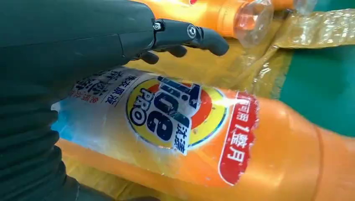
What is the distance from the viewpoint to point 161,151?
114 millimetres

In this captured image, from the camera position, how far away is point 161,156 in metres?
0.114

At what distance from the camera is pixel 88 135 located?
126 mm
